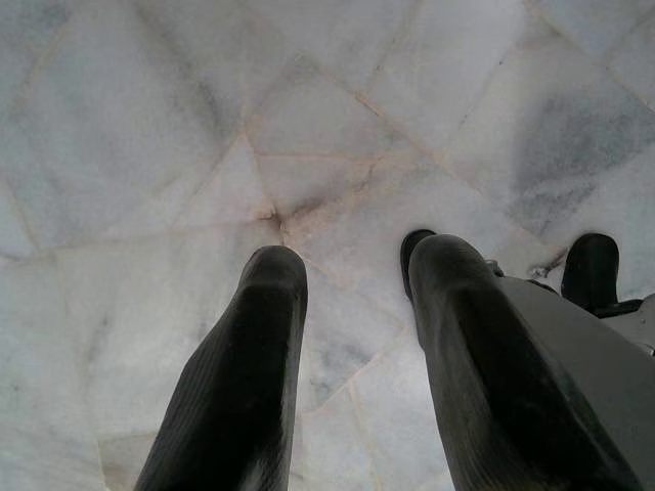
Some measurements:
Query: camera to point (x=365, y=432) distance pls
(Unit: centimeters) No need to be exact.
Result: 67 cm.
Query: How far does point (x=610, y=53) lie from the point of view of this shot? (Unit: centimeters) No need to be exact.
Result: 60 cm.
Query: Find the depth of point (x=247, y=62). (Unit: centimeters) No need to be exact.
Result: 61 cm.
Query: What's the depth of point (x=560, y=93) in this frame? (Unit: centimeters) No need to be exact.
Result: 60 cm.
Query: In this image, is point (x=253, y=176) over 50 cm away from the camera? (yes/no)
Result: Yes.
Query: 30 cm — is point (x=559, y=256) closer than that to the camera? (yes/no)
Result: No.
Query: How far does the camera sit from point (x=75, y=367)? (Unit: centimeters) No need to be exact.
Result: 69 cm.
